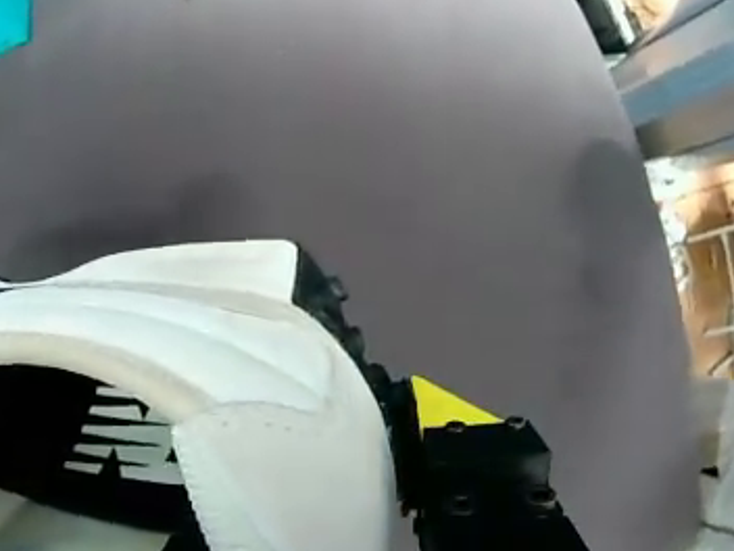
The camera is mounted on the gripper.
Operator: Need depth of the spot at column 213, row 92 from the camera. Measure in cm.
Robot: It's roughly 36 centimeters from the lens.
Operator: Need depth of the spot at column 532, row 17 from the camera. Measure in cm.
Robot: It's roughly 42 centimeters from the lens.
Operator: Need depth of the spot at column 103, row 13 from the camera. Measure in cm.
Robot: It's roughly 33 centimeters from the lens.
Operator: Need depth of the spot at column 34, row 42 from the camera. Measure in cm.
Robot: It's roughly 31 centimeters from the lens.
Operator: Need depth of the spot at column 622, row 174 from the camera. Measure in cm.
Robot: It's roughly 45 centimeters from the lens.
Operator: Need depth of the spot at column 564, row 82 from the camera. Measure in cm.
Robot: It's roughly 43 centimeters from the lens.
